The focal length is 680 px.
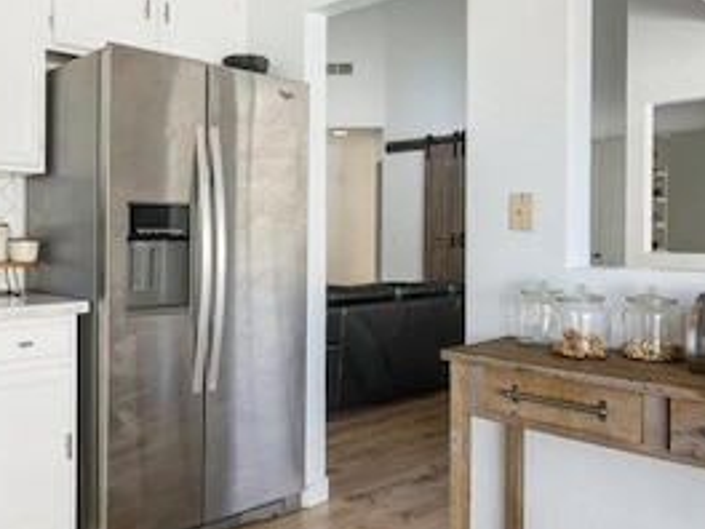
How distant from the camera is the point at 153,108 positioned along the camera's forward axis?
8.05ft

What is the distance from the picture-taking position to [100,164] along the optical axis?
2369mm

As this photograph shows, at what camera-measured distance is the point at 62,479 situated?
238cm

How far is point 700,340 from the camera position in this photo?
1.83m

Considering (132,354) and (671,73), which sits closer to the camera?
(132,354)

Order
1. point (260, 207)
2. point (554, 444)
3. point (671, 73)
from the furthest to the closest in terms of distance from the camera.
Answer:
point (671, 73) → point (260, 207) → point (554, 444)

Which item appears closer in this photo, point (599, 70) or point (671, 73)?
point (671, 73)

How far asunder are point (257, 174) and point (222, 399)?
3.06ft

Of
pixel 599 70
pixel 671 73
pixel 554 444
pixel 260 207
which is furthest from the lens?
pixel 599 70

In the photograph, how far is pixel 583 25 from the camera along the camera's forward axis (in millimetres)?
2358

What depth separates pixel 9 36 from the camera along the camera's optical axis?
247 cm

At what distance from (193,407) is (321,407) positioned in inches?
31.6

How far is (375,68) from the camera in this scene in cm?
771

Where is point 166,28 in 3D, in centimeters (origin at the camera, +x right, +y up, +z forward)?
(-87, 108, 300)

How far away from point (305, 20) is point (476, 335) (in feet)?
5.29

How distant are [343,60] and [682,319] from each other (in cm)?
590

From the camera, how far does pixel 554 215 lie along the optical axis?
92.2 inches

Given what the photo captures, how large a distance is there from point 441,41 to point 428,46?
0.54ft

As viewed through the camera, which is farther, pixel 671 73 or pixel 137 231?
pixel 671 73

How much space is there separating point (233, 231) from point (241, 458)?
939 millimetres

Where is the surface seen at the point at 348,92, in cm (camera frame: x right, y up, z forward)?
(-11, 191, 756)

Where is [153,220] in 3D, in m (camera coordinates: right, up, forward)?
(-0.77, 0.17, 2.51)

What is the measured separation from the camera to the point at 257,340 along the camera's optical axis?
2859mm
